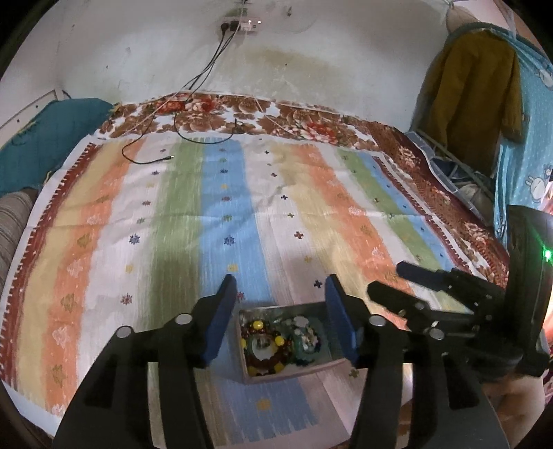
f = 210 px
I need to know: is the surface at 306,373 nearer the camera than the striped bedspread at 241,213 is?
yes

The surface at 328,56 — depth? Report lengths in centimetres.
~75.4 centimetres

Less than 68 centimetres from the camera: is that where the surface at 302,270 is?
yes

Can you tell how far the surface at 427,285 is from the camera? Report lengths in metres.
~0.164 metres

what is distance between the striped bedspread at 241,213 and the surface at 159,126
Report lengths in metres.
~0.540 metres

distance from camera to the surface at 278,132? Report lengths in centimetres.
~78.9 centimetres

